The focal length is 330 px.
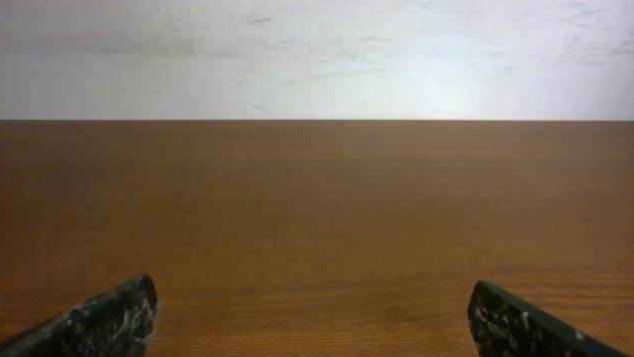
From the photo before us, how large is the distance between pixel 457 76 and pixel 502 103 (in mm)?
115

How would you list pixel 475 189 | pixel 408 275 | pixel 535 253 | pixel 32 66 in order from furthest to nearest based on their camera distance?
1. pixel 32 66
2. pixel 475 189
3. pixel 535 253
4. pixel 408 275

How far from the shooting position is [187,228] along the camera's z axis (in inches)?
14.06

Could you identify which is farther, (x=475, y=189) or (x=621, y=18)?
(x=621, y=18)

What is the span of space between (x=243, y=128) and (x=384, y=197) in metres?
0.297

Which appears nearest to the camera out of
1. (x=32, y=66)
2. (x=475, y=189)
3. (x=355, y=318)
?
(x=355, y=318)

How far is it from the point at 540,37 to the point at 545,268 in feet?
1.473

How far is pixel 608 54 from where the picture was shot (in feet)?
1.930

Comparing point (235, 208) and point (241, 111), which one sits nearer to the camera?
point (235, 208)

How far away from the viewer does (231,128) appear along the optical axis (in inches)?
22.87

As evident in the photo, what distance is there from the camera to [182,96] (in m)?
0.585

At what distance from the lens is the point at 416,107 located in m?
0.622

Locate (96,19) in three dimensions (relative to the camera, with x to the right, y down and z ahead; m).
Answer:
(-0.348, -0.251, 0.514)

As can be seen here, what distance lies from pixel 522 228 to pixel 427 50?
0.347 m

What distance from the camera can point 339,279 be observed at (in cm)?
30.4

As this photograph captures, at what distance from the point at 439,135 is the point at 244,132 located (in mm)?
344

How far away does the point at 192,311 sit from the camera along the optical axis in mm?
270

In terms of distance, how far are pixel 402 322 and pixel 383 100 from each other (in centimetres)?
43.9

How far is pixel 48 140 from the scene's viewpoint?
1.724ft

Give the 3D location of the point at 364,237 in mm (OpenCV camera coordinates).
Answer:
(52, 64, 351)

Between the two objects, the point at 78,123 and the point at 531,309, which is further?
the point at 78,123

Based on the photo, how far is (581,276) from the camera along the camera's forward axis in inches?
12.25

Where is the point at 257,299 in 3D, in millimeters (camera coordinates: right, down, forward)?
(-52, 104, 282)
